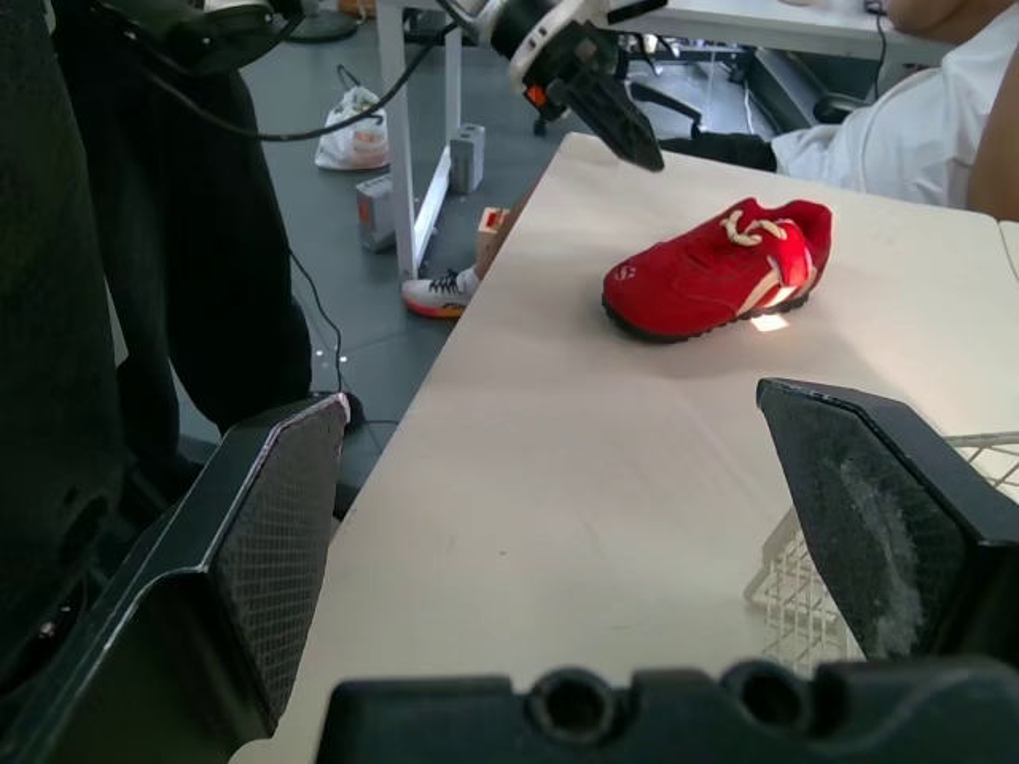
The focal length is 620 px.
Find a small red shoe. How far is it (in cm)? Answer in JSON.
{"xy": [749, 263], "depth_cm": 39.2}
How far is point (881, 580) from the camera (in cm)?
7.0
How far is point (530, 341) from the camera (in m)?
0.40
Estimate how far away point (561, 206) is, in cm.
51.3
